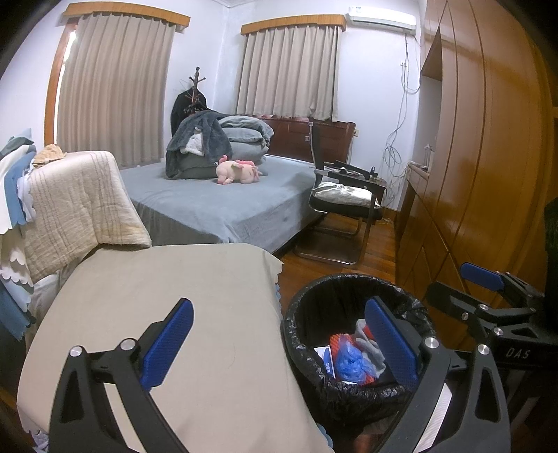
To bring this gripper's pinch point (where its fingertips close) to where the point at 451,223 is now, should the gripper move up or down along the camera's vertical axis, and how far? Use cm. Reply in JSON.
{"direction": "up", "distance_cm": 9.1}

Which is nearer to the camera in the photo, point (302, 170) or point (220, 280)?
point (220, 280)

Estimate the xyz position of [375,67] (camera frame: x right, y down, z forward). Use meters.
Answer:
(1.145, -2.033, 1.753)

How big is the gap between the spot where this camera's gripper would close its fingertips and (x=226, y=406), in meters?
0.248

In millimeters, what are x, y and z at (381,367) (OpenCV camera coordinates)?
(233, 298, 384)

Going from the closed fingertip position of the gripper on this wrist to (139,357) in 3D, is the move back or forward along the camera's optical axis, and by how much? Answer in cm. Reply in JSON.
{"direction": "back", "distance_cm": 6.8}

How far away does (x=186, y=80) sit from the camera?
220.5 centimetres

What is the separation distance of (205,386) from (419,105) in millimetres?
2864

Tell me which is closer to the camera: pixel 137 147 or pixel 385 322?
pixel 385 322

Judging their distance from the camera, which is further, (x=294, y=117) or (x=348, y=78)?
(x=294, y=117)

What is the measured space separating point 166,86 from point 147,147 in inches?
35.40

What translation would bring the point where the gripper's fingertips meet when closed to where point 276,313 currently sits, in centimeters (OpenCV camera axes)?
(-0.6, 12.3, 29.6)

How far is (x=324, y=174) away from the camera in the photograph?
124.9 cm

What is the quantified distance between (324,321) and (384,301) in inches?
6.63

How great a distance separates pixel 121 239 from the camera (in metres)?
0.502

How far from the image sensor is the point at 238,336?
356 mm

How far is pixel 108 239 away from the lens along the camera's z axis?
49.1 centimetres

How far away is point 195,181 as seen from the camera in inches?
54.02

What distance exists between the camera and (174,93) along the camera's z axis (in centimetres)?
217.7

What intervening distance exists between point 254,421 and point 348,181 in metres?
1.237

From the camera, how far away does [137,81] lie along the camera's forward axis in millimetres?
1586

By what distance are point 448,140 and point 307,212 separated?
112.0 cm

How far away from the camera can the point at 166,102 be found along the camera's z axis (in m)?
2.152

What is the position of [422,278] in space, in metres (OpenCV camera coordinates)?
(0.652, 0.187, 0.807)

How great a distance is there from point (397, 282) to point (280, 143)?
2189 millimetres

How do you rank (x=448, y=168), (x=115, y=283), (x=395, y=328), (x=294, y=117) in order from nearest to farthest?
(x=395, y=328), (x=115, y=283), (x=448, y=168), (x=294, y=117)

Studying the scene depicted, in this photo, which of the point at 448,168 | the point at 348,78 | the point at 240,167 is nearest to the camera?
the point at 448,168
